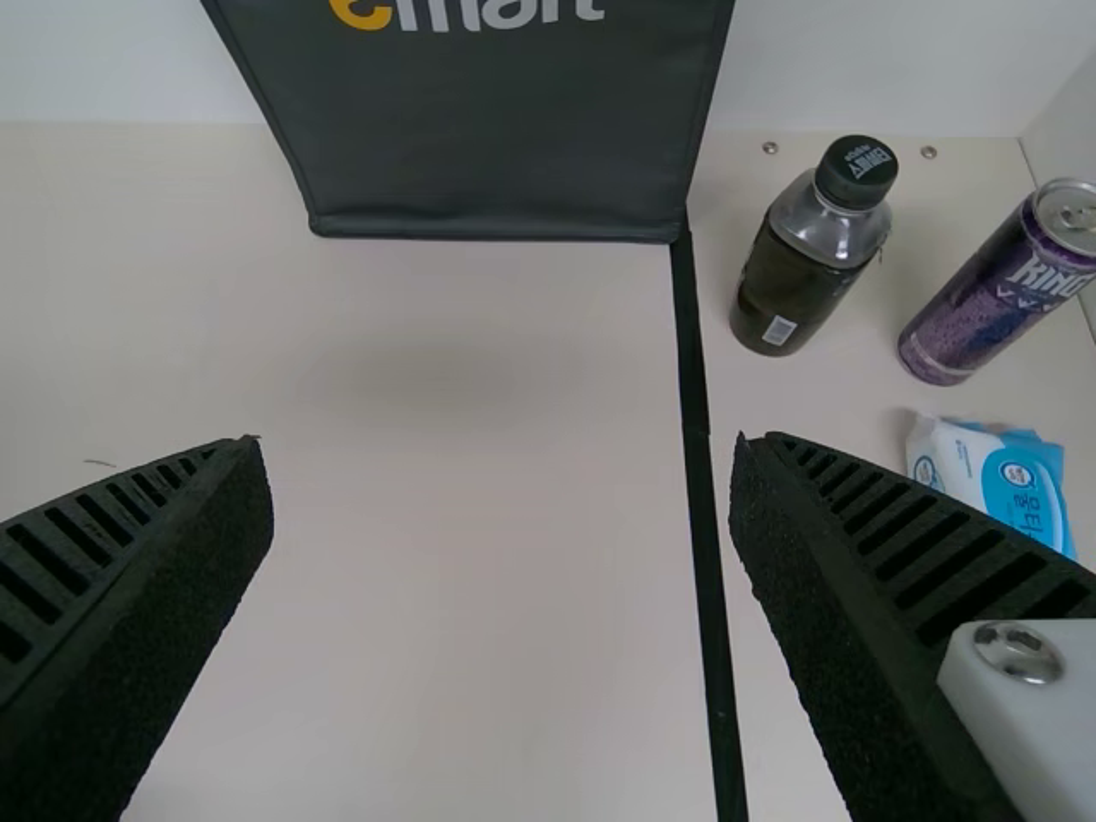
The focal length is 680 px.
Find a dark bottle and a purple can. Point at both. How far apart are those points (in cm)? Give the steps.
Dark bottle: at (824, 230), depth ≈ 38.9 cm
Purple can: at (1036, 261), depth ≈ 37.1 cm
Difference across the image ≈ 11.4 cm
Depth difference = 38.9 - 37.1 = 1.8 cm
Straight-line distance = sqrt(difference across the image^2 + depth difference^2) = sqrt(11.4^2 + 1.8^2) = 11.5 cm
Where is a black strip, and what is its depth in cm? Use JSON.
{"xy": [728, 774], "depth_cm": 38.4}
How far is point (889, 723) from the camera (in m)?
0.06
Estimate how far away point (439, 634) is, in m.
0.42
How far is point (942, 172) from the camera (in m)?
0.58
